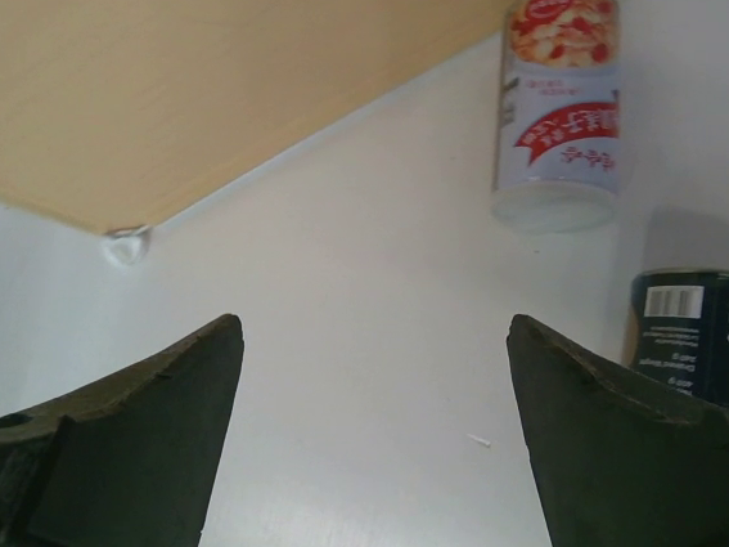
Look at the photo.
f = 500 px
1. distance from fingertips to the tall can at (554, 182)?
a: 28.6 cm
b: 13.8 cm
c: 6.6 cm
b
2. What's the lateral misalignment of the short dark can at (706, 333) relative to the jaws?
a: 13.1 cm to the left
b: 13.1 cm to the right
b
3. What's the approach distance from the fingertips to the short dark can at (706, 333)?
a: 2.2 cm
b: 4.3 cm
a
